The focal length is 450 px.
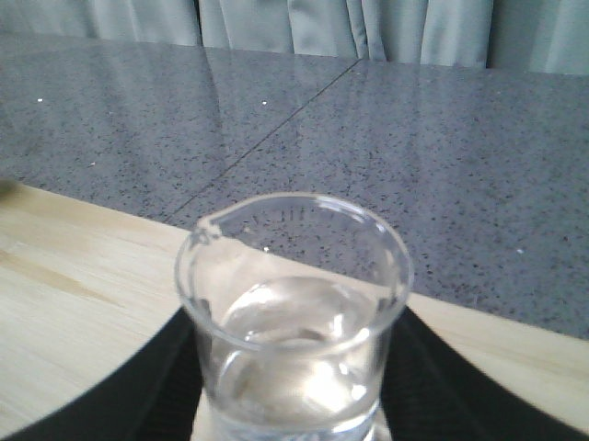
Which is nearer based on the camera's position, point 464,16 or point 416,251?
point 416,251

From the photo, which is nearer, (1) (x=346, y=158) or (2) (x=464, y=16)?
(1) (x=346, y=158)

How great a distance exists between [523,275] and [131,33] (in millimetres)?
572

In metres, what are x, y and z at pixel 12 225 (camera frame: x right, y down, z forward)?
(-0.139, 0.007, 0.221)

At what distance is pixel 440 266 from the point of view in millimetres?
202

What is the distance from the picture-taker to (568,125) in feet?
1.01

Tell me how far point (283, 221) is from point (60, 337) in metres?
0.10

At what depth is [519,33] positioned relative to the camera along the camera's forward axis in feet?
1.32

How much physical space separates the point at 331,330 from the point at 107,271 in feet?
0.37

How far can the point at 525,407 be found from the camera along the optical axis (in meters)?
0.07

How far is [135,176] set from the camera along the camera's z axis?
0.953ft

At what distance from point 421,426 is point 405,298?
0.03 m

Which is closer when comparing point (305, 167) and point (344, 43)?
point (305, 167)

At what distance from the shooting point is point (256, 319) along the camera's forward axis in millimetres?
122

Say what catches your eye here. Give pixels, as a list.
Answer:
- glass beaker [294, 313]

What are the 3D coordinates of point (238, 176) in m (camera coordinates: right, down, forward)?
(-0.037, -0.021, 0.283)

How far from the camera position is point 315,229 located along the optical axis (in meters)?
0.11

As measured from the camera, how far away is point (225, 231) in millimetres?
112
